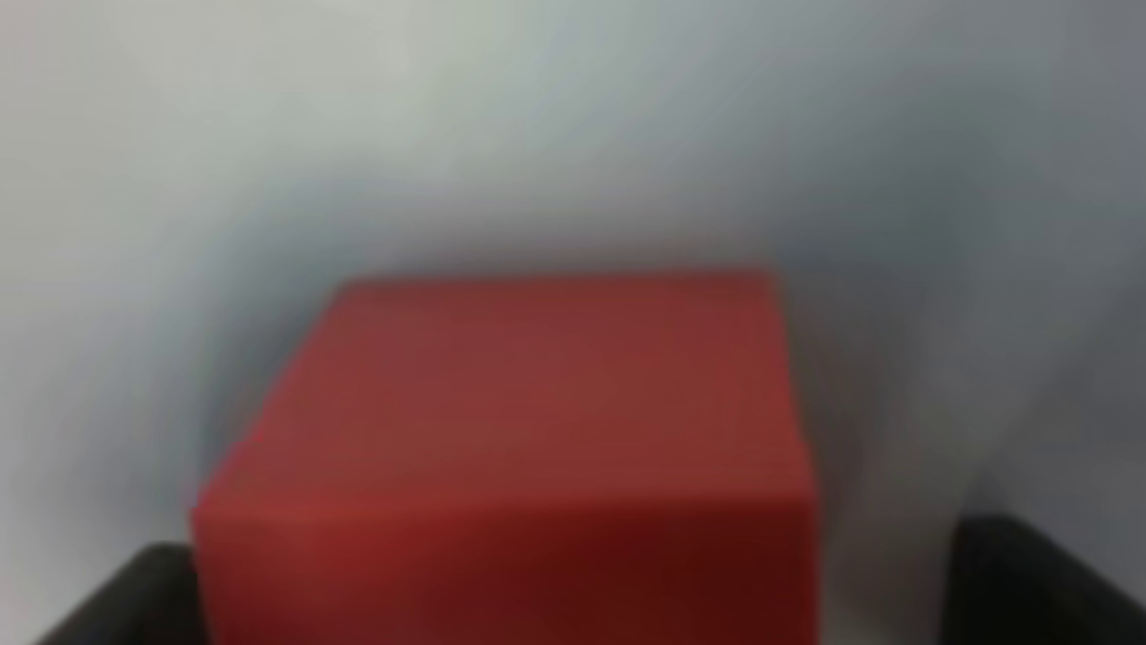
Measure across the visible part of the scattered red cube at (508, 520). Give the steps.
Actual size: about 3.9 cm
Edge pixels: (194, 520), (816, 520)
Size in pixels = 816 - 194 = 622 px
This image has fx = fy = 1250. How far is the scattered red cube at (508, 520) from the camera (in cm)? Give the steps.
Depth = focal length * actual size / size in pixels = 1250 * 3.9 / 622 = 7.8 cm
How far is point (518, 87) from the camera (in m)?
0.109
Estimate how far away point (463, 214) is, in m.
0.113
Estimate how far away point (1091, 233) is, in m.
0.110
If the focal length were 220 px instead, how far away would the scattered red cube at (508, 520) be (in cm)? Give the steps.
Depth = focal length * actual size / size in pixels = 220 * 3.9 / 622 = 1.4 cm
